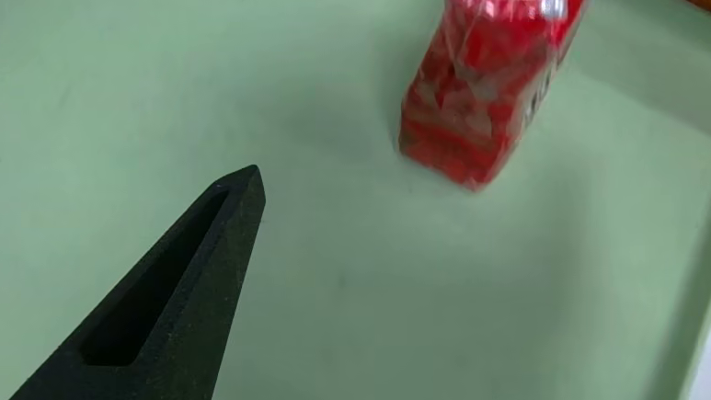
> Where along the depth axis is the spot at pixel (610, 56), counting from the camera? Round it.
21 centimetres.
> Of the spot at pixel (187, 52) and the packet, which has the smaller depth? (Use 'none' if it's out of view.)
The packet.
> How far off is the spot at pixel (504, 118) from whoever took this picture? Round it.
14 centimetres.
